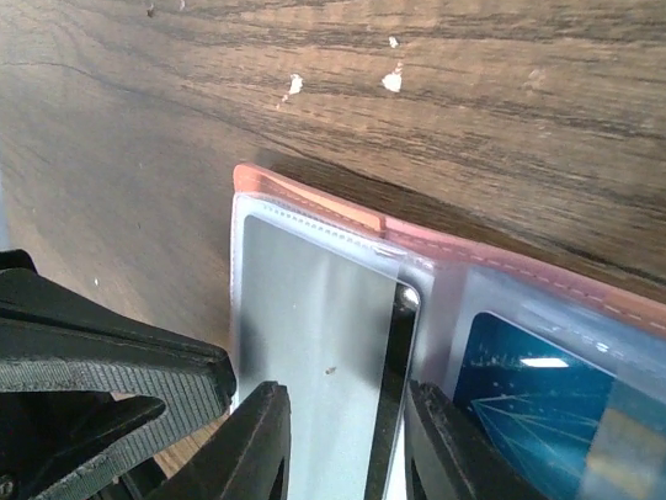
point (571, 238) or point (150, 312) nearer to camera
Format: JSON

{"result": "point (571, 238)"}

What's the distance from my viewpoint to point (664, 458) in centimetres? No need to be exact. Format: JSON

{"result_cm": 6}

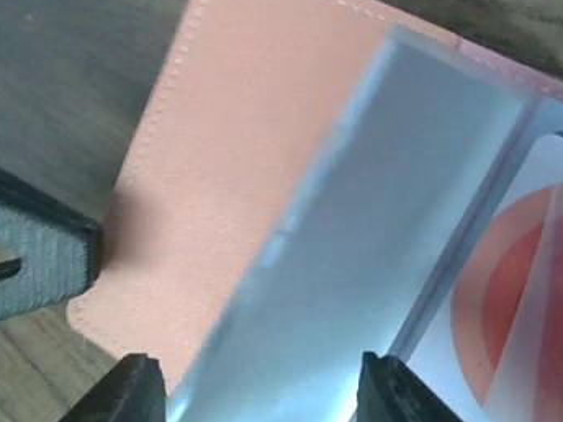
point (40, 413) or point (187, 17) nearer to camera
Format: JSON

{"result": "point (187, 17)"}

What's the distance from my viewpoint to point (462, 44) in centimetres? No need to be exact. Format: JSON

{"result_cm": 14}

